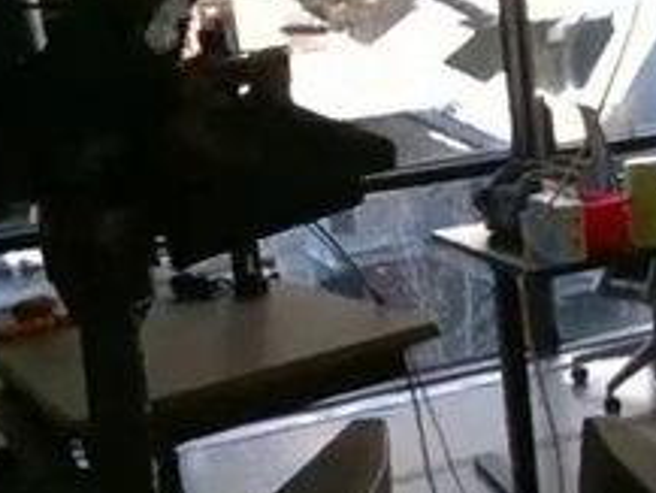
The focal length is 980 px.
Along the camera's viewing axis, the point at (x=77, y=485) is one hundred three centimetres out.
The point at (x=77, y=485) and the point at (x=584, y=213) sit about one hundred sixty centimetres from each other.
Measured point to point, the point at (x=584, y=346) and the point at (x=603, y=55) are one hundred eighteen centimetres apart.
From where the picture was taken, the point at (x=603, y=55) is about three hundred ninety-four centimetres away.
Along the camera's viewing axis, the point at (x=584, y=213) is two hundred thirty-two centimetres out.
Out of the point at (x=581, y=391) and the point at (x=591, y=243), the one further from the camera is the point at (x=581, y=391).
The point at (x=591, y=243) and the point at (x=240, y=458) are one hundred fifty-nine centimetres apart.
